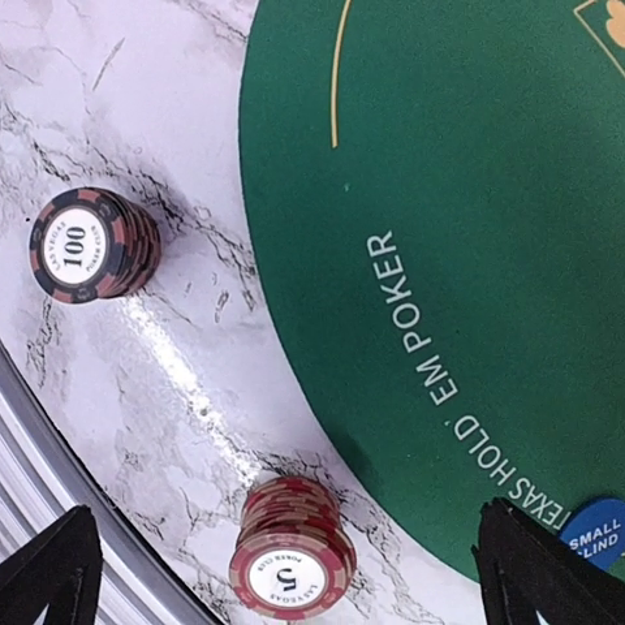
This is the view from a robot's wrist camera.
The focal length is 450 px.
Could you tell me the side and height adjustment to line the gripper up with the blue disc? 15.2 centimeters to the right, 8.2 centimeters down
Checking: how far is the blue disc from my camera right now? around 16.3 centimeters
